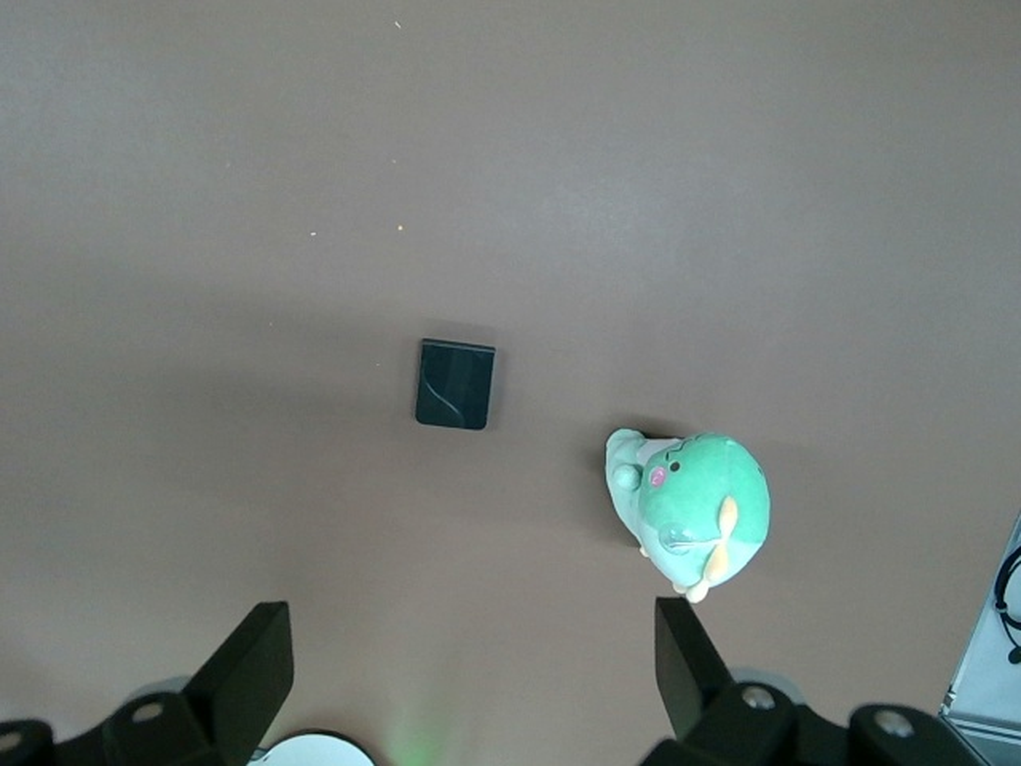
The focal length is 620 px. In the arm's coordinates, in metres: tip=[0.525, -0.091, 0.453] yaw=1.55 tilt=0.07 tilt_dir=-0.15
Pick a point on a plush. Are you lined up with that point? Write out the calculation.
Plush: pixel (689, 495)
Where the gripper would land: (502, 361)
Error right in the image ≈ 0.143 m
Error up in the image ≈ -0.080 m
Image right, in the arm's axes = (cos(yaw), sin(yaw)) = (cos(1.55), sin(1.55)) = (0.021, 1.000)
Image up, in the arm's axes = (-sin(yaw), cos(yaw)) = (-1.000, 0.021)
Move = error right * image right + error up * image up = 0.143 * (0.021, 1.000) + (-0.080) * (-1.000, 0.021) = (0.083, 0.141) m
Target = tip + move = (0.525, -0.091) + (0.083, 0.141) = (0.608, 0.050) m
Distance to move = sqrt(0.083^2 + 0.141^2) = 0.164 m
Lined up (within 0.02 m)? 0.164 >= 0.02, so no
